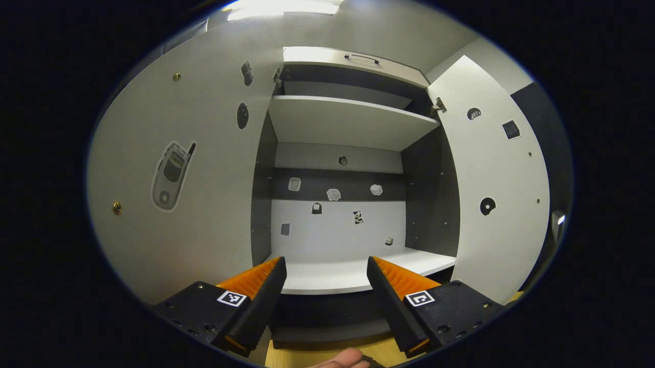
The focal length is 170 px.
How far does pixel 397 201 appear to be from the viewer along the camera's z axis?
556mm

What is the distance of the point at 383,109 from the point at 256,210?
0.401 m

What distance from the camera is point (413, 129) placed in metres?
0.414

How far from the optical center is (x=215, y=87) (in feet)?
0.300

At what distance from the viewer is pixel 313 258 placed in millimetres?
464

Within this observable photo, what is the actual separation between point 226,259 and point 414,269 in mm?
366

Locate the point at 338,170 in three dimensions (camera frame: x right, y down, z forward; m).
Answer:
(0.038, -0.063, 0.544)

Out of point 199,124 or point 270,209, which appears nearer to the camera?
point 199,124

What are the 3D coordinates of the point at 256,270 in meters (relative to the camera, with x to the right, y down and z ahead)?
(-0.059, 0.080, 0.112)

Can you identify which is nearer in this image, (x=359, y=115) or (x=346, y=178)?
(x=359, y=115)

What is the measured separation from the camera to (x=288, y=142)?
0.536 metres

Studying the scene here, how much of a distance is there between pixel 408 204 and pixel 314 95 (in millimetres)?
552

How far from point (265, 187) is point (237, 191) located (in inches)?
9.12

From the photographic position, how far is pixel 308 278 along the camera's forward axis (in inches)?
11.54

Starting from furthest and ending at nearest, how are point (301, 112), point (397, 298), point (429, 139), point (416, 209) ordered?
point (416, 209) → point (429, 139) → point (301, 112) → point (397, 298)

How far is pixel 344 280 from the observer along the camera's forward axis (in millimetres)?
287

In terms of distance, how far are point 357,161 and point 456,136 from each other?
343 mm

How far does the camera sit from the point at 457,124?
0.289 meters

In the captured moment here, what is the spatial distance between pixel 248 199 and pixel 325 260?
336 millimetres

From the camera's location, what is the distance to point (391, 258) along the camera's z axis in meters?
0.411

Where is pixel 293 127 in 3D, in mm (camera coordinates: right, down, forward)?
(-96, -198, 436)

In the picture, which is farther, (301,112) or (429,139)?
(429,139)

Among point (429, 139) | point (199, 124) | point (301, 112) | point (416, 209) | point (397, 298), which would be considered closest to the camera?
point (397, 298)
